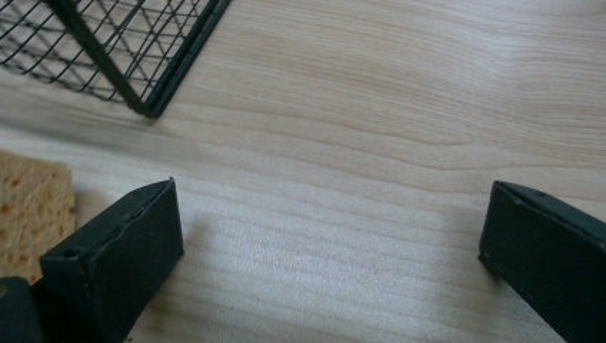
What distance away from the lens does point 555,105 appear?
12.0 cm

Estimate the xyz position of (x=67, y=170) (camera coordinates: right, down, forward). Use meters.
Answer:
(-0.074, 0.000, 0.097)

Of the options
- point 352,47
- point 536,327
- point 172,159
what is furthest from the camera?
point 352,47

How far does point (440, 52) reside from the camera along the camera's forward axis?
0.132 m

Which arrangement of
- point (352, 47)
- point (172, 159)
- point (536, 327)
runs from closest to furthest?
1. point (536, 327)
2. point (172, 159)
3. point (352, 47)

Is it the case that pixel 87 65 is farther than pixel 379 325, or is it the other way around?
pixel 87 65

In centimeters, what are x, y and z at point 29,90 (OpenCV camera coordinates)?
(-11.1, -3.3, 12.5)

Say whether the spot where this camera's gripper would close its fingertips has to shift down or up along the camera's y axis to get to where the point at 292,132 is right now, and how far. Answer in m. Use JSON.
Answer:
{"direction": "up", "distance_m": 0.023}

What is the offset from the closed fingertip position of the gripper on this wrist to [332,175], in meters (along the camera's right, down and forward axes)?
(0.002, -0.007, -0.005)

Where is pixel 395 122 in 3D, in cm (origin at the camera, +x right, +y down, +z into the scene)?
(3.5, -1.9, 11.7)

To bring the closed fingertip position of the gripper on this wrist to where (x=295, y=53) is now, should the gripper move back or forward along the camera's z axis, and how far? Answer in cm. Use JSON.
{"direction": "forward", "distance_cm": 2.0}

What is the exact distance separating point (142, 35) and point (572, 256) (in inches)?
6.51

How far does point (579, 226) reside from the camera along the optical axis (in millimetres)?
60

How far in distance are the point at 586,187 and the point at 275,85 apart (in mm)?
117

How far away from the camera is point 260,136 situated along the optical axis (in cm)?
11.4

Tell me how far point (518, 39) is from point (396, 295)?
0.411ft

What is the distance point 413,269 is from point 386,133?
0.048 m

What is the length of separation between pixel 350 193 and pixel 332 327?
4.1cm

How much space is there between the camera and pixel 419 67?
0.422 ft

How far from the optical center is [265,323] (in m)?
0.087

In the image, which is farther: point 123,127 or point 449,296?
point 123,127

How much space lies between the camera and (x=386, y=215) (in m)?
0.101

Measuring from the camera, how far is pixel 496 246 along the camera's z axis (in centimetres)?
7.9

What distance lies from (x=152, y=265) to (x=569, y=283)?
0.089m

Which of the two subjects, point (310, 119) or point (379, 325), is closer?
point (379, 325)

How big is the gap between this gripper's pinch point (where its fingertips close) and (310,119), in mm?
29

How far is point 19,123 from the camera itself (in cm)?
11.8
